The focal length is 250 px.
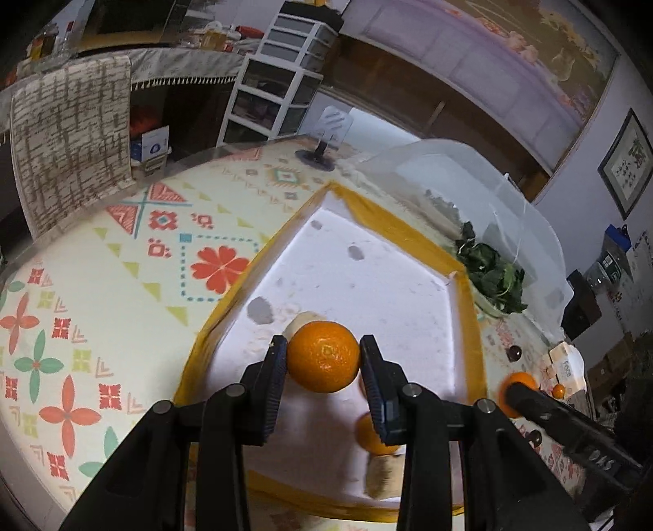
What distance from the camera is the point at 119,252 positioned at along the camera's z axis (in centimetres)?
16.3

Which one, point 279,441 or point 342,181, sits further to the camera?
point 342,181

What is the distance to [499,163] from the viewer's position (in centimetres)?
115.0

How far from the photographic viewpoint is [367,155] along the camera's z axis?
620 mm

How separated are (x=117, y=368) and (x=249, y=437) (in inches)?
4.84

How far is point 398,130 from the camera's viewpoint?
801 mm

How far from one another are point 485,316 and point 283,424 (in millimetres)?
371

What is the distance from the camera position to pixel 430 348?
9.71 inches

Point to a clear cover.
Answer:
(469, 179)

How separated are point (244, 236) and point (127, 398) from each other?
0.183 m

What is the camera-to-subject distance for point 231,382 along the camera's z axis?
0.479 ft

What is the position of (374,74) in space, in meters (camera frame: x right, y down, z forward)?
(0.309, -1.255, 1.160)

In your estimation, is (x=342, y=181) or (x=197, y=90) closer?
(x=342, y=181)

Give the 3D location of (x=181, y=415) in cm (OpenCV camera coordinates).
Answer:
(-5.0, 4.8, 6.7)

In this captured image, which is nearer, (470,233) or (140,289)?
(140,289)

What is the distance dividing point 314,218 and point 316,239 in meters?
0.041

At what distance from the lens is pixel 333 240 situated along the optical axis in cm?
29.4

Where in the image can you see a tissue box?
(565,365)

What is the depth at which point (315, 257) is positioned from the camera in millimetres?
262
